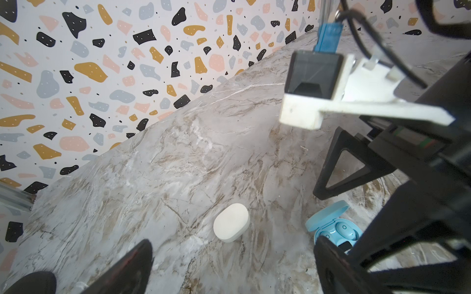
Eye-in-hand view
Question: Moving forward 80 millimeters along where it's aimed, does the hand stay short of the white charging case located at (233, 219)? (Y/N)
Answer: Y

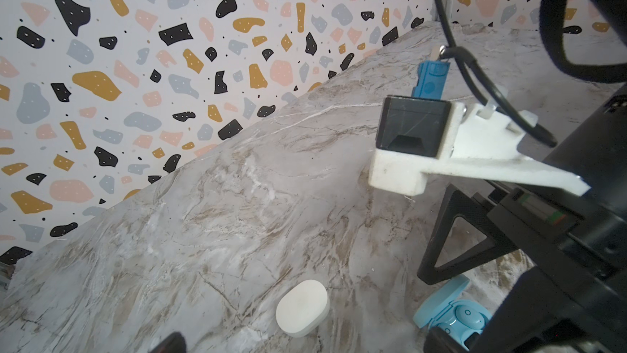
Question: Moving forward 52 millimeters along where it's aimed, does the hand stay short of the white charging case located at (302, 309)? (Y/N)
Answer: Y

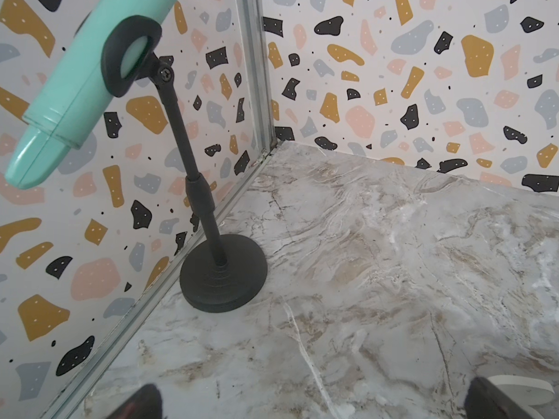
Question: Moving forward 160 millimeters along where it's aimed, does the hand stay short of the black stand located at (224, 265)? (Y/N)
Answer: Y

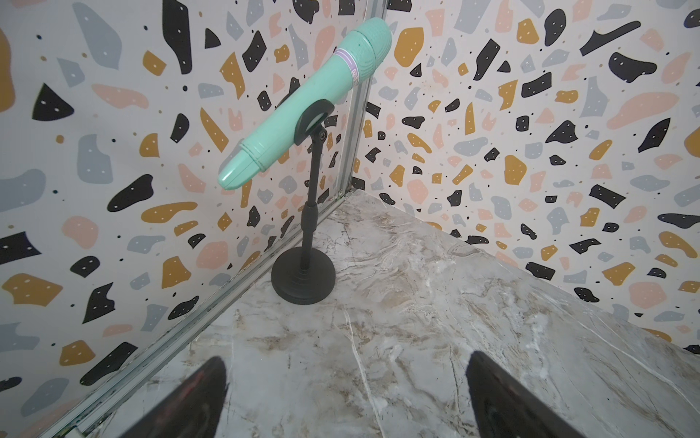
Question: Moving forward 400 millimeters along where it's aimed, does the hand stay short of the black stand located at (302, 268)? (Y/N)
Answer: N

